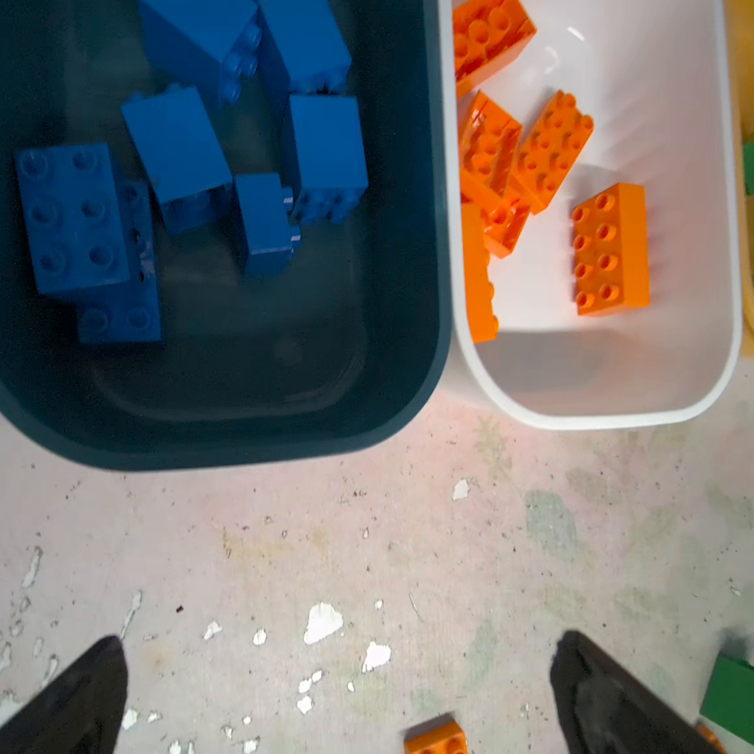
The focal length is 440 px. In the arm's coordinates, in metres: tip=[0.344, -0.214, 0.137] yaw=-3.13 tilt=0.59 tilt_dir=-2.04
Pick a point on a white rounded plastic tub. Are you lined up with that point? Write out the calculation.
White rounded plastic tub: at (628, 46)
Going straight down, the gripper lands at: (255, 523)
Offset right in the image: about 0.213 m
Offset up in the image: about 0.252 m
Image right, in the arm's axes = (cos(yaw), sin(yaw)) = (cos(-3.13), sin(-3.13)) = (-1.000, -0.012)
Image up, in the arm's axes = (-sin(yaw), cos(yaw)) = (0.012, -1.000)
Move = offset right * image right + offset up * image up = 0.213 * (-1.000, -0.012) + 0.252 * (0.012, -1.000) = (-0.210, -0.255) m
Target = tip + move = (0.344, -0.214) + (-0.210, -0.255) = (0.134, -0.469) m
Distance to move = sqrt((-0.210)^2 + (-0.255)^2) = 0.330 m
Lined up (within 0.02 m)? 0.330 >= 0.02, so no
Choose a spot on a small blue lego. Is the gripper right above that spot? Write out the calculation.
Small blue lego: at (321, 132)
Going straight down, the gripper lands at: (255, 523)
Offset right in the image: about 0.024 m
Offset up in the image: about 0.167 m
Image right, in the arm's axes = (cos(yaw), sin(yaw)) = (cos(-3.13), sin(-3.13)) = (-1.000, -0.012)
Image up, in the arm's axes = (-sin(yaw), cos(yaw)) = (0.012, -1.000)
Move = offset right * image right + offset up * image up = 0.024 * (-1.000, -0.012) + 0.167 * (0.012, -1.000) = (-0.022, -0.167) m
Target = tip + move = (0.344, -0.214) + (-0.022, -0.167) = (0.322, -0.381) m
Distance to move = sqrt((-0.022)^2 + (-0.167)^2) = 0.168 m
Lined up (within 0.02 m)? 0.168 >= 0.02, so no
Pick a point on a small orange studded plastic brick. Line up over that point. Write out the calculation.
Small orange studded plastic brick: at (611, 219)
Going straight down, the gripper lands at: (255, 523)
Offset right in the image: about 0.194 m
Offset up in the image: about 0.152 m
Image right, in the arm's axes = (cos(yaw), sin(yaw)) = (cos(-3.13), sin(-3.13)) = (-1.000, -0.012)
Image up, in the arm's axes = (-sin(yaw), cos(yaw)) = (0.012, -1.000)
Move = offset right * image right + offset up * image up = 0.194 * (-1.000, -0.012) + 0.152 * (0.012, -1.000) = (-0.192, -0.154) m
Target = tip + move = (0.344, -0.214) + (-0.192, -0.154) = (0.152, -0.368) m
Distance to move = sqrt((-0.192)^2 + (-0.154)^2) = 0.246 m
Lined up already (within 0.02 m)? 0.246 >= 0.02, so no
